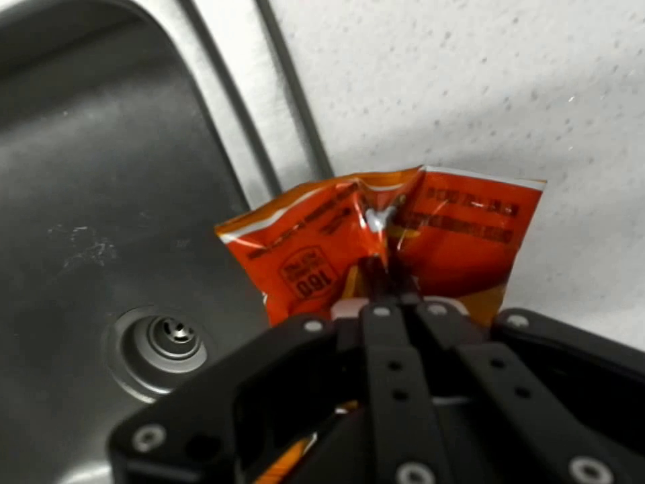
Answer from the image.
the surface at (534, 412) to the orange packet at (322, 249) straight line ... 0.09 meters.
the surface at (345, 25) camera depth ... 0.24 meters.
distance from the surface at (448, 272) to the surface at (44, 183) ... 0.37 meters.
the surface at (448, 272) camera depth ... 0.16 meters.
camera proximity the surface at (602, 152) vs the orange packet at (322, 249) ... The orange packet at (322, 249).
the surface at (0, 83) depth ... 0.36 meters.
